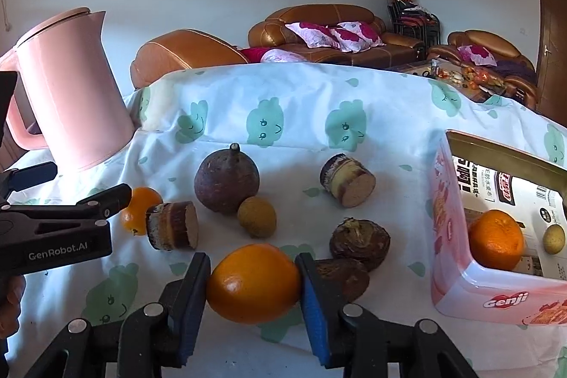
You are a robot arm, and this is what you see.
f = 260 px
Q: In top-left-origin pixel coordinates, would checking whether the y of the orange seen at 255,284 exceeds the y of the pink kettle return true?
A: yes
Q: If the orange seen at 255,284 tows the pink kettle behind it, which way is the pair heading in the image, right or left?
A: right
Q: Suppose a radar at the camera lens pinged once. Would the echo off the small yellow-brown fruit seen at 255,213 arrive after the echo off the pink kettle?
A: no
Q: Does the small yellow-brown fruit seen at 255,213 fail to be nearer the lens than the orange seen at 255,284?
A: yes
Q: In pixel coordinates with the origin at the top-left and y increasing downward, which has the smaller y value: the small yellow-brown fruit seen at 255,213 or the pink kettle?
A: the pink kettle
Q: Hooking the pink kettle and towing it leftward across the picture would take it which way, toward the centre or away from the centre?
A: away from the centre
